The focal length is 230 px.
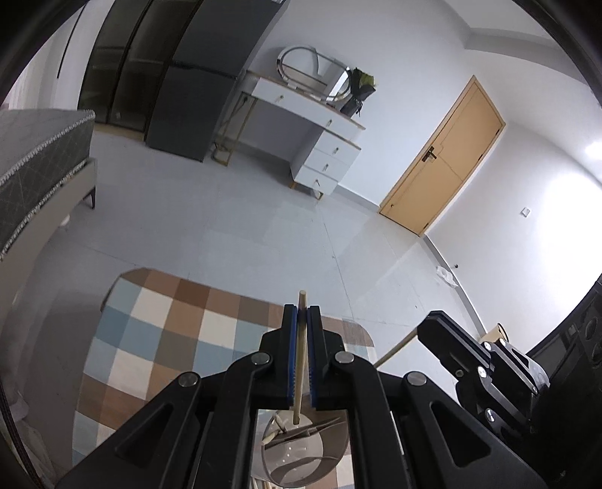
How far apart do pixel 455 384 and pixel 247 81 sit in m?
2.387

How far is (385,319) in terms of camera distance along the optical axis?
123.5cm

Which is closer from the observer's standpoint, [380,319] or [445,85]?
[380,319]

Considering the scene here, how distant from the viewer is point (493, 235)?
2.018 metres

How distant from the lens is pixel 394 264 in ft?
5.982

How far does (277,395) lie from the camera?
6.1 centimetres

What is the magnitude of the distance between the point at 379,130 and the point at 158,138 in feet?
6.260

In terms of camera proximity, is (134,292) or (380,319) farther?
(380,319)

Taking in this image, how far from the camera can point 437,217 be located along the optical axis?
2.782 metres

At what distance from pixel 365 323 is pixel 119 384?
1.106 meters

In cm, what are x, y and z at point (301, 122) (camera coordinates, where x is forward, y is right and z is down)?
(181.1, 1.3, -118.7)

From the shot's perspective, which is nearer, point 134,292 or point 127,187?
point 134,292

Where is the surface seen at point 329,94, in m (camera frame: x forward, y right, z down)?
(1.590, 0.245, -1.352)

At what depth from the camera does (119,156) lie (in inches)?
40.53

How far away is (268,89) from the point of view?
1179 mm

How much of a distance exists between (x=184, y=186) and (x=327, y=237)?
96.9cm

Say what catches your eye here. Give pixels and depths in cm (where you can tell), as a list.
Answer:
- pale wooden chopstick [298,369]
- wooden door [444,158]: 214.8 cm
- clear glass cup [301,460]
- white dressing table [320,124]: 140.7 cm

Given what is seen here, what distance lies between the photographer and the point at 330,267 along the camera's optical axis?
1327 mm
